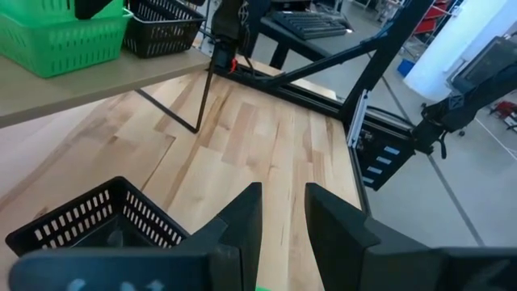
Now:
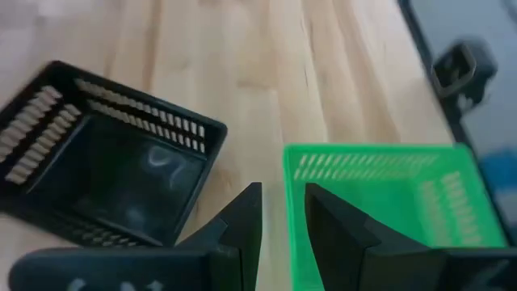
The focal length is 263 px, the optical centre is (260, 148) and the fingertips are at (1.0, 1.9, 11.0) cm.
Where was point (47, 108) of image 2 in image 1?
[96, 204]
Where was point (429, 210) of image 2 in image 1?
out of view
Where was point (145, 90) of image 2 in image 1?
[163, 208]
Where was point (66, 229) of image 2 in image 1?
out of view
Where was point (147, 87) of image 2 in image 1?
[166, 209]
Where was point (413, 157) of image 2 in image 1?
out of view
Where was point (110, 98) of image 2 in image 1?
[139, 208]
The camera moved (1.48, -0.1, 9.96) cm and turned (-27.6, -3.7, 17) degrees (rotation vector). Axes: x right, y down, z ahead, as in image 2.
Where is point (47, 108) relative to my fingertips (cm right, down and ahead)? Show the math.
Same point in image 1: (96, 204)
Lens distortion: small
With the camera's turn undone = (96, 204) rotated by (27.6, 3.7, -17) degrees = (126, 118)
Disparity in x = 126 - 47 = 79 px
Pixels from centre = 126 - 260 = -134 px
Depth = (focal length * move right - pixels from centre * move ahead) / disparity = (263 * 1.48 - (-134) * 9.96) / 79 = (389.24 - (-1334.64)) / 79 = 1723.88 / 79 = 21.8 cm
Right of the camera ~ -18.0 cm
Down from the camera ~ -3.3 cm
From the fingertips = (right, down, depth) - fingertips = (-18.0, -3.3, 21.8) - (1.0, 1.9, 11.0) = (-19.0, -5.2, 10.8) cm
Between the fingers? no
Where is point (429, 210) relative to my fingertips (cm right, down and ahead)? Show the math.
Same point in image 1: out of view, so can't triangulate
Depth by eye ~ 23.2 cm
Right of the camera ~ 15.1 cm
Down from the camera ~ 5.6 cm
From the fingertips = (right, down, depth) - fingertips = (15.1, 5.6, 23.2) - (1.0, 1.9, 11.0) = (14.1, 3.7, 12.2) cm
Between the fingers? no
